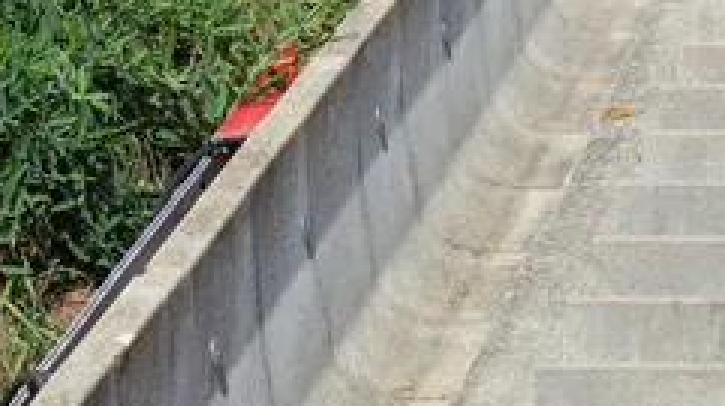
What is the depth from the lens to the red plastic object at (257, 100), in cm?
832.8
